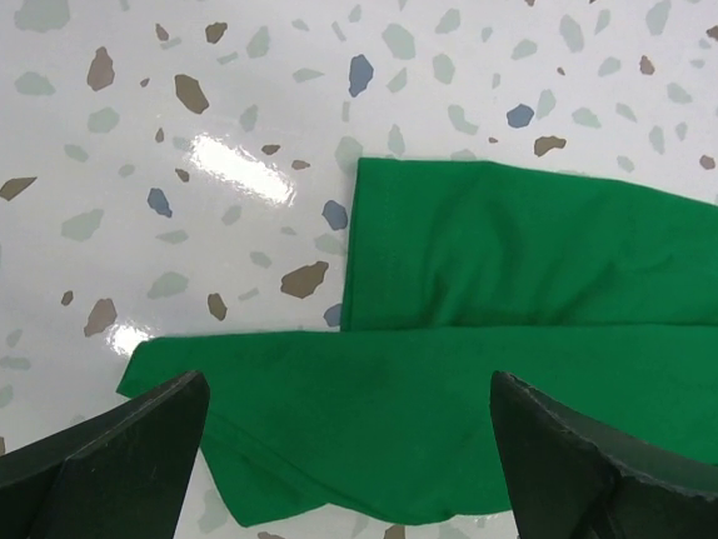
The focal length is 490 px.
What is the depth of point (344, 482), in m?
0.246
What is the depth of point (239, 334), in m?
0.242
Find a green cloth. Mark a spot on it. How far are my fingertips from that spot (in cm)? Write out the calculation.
Where the fingertips would meet: pixel (346, 384), depth ≈ 14.8 cm
Green cloth: pixel (613, 293), depth ≈ 26.9 cm
Forward = object depth − fingertip depth = 26.9 − 14.8 = 12.1 cm
Right of the fingertips ≈ 14.2 cm
Down from the fingertips ≈ -3.0 cm
Straight-line distance = √(forward² + right² + down²) = √(12.1² + 14.2² + (-3.0)²) = 18.9 cm
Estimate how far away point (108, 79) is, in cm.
23.3
